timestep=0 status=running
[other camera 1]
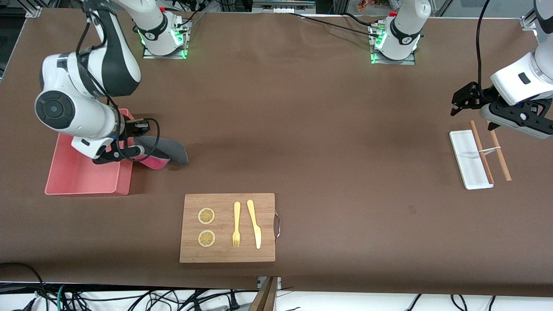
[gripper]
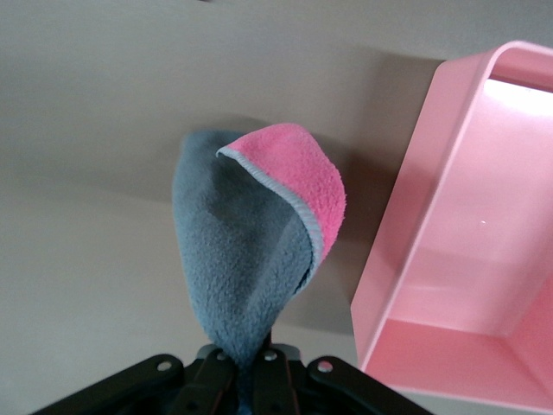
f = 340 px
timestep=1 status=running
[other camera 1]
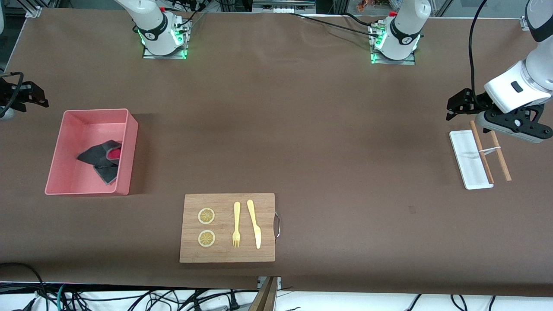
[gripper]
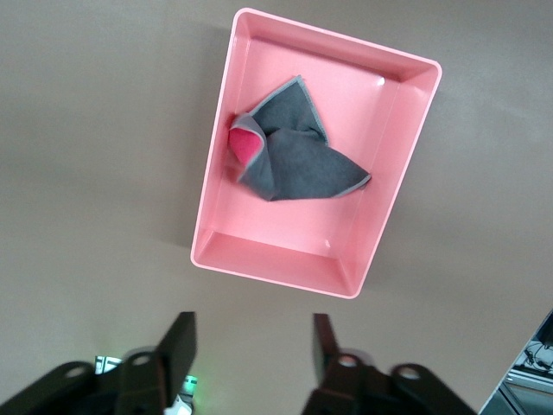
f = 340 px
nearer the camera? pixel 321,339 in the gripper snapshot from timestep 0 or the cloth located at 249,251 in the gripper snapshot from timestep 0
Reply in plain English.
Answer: Depth-wise, of pixel 321,339 in the gripper snapshot from timestep 0 and the cloth located at 249,251 in the gripper snapshot from timestep 0, the nearer is the cloth located at 249,251 in the gripper snapshot from timestep 0.
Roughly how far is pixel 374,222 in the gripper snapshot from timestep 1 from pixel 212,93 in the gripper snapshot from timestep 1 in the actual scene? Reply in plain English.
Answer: As the crow flies, pixel 374,222 in the gripper snapshot from timestep 1 to pixel 212,93 in the gripper snapshot from timestep 1 is 11.5 inches.
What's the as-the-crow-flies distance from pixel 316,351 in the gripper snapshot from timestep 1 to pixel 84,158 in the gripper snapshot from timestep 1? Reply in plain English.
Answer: Between pixel 316,351 in the gripper snapshot from timestep 1 and pixel 84,158 in the gripper snapshot from timestep 1, the distance is 19.7 inches.
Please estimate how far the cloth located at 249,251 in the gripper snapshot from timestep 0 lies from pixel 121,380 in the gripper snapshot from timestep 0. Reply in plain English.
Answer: Pixel 121,380 in the gripper snapshot from timestep 0 lies at a distance from the cloth located at 249,251 in the gripper snapshot from timestep 0 of about 2.5 inches.
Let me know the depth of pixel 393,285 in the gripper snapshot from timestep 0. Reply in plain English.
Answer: The z-distance from the camera to pixel 393,285 in the gripper snapshot from timestep 0 is 11.6 inches.
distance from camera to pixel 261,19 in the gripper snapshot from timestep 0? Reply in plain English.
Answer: In camera coordinates, pixel 261,19 in the gripper snapshot from timestep 0 has a depth of 11.6 inches.
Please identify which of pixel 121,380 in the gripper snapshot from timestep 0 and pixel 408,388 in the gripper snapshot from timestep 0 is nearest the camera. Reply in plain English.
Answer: Depth-wise, of pixel 121,380 in the gripper snapshot from timestep 0 and pixel 408,388 in the gripper snapshot from timestep 0, the nearer is pixel 121,380 in the gripper snapshot from timestep 0.
